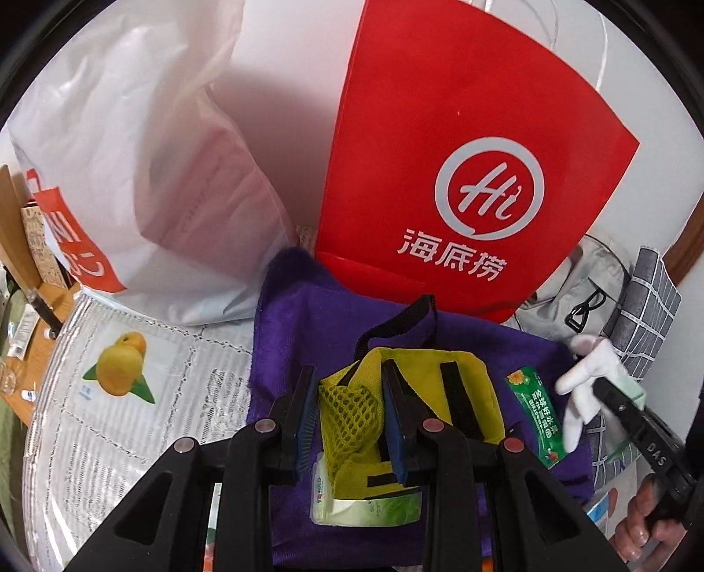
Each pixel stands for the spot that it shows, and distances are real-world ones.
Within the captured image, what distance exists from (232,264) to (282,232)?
0.185ft

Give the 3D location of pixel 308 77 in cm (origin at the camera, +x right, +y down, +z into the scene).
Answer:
(-3.7, -21.6, 18.6)

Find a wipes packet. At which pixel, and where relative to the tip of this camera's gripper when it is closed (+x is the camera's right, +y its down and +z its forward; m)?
(365, 511), offset (0.012, 0.098, 0.007)

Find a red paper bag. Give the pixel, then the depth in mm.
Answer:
[462,154], 140 mm

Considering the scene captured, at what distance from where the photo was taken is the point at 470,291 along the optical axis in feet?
0.776

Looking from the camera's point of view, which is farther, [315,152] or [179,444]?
[315,152]

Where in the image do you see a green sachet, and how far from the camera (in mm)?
(535, 414), 222 mm

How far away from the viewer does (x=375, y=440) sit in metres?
0.101

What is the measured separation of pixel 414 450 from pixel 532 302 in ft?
0.977

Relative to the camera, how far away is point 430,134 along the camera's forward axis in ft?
0.441

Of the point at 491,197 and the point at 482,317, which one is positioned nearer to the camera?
the point at 491,197

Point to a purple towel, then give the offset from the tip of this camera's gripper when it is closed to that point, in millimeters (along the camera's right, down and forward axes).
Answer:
(299, 335), offset (-36, -12, 72)

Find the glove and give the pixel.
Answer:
[590,387]

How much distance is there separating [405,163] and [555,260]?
0.548 feet

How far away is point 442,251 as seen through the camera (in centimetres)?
20.6

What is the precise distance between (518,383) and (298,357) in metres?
0.233

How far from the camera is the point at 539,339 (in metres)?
0.257

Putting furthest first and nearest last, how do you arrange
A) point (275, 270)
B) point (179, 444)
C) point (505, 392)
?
point (505, 392), point (275, 270), point (179, 444)

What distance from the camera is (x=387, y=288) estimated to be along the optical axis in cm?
24.7

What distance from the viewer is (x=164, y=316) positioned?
177 mm

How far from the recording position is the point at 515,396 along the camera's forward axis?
237 mm

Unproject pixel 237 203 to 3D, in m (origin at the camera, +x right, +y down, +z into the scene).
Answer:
(-0.070, -0.065, 0.152)

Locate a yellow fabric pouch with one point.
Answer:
(423,392)
